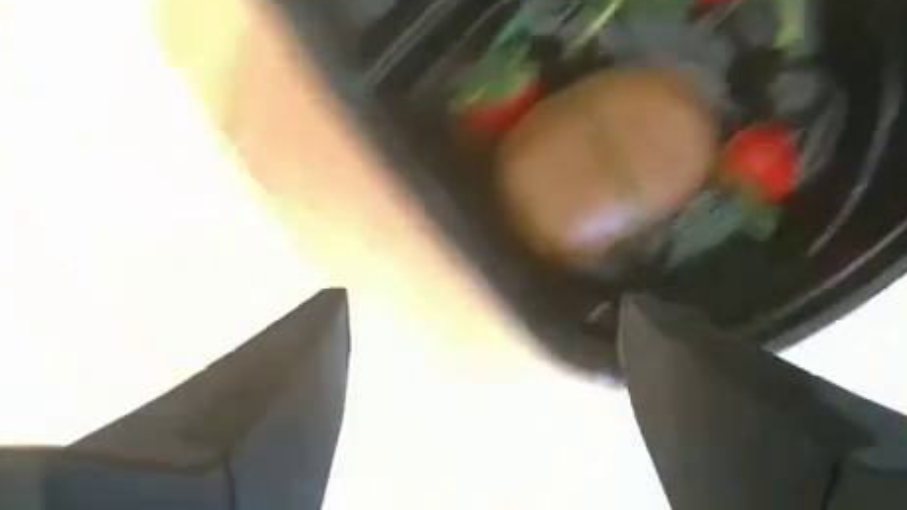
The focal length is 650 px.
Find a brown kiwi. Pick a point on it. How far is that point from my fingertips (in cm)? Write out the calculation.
Where the fingertips would meet: pixel (486, 342), depth ≈ 10.9 cm
Brown kiwi: pixel (603, 170), depth ≈ 18.2 cm
Ahead = object depth - fingertip depth = 18.2 - 10.9 = 7.3 cm
Right of the fingertips ≈ 4.0 cm
Down from the fingertips ≈ -3.6 cm
Straight-line distance = √(ahead² + right² + down²) = √(7.3² + 4.0² + (-3.6)²) = 9.1 cm
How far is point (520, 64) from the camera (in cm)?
18.9
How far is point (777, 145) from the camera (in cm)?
19.6
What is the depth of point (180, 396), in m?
0.070
